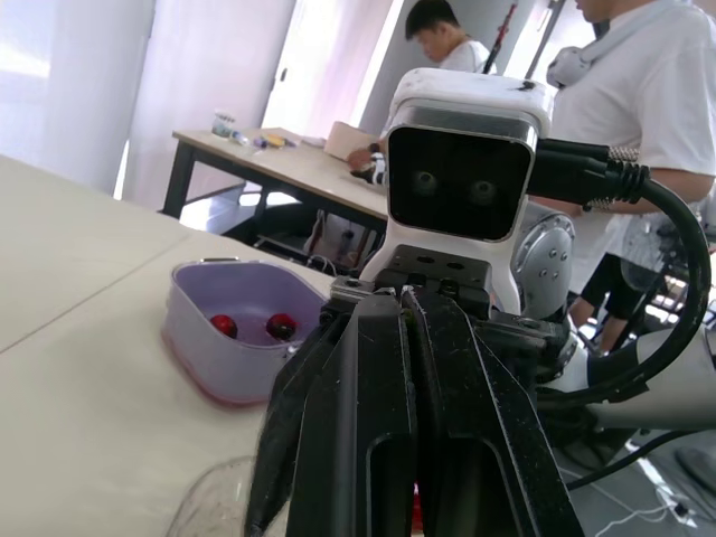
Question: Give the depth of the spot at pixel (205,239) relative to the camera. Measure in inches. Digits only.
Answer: 27.2

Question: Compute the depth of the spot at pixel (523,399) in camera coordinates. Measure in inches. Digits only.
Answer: 2.5

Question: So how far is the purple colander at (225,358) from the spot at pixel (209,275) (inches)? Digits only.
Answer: 5.0

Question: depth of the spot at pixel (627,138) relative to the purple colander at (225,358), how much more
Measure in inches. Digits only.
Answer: 20.1

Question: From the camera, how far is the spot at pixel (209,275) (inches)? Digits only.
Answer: 17.8

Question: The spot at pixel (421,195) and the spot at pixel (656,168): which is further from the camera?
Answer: spot at pixel (656,168)

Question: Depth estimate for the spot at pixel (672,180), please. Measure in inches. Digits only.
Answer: 30.7

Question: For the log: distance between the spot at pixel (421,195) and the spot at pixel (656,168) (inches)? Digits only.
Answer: 33.4

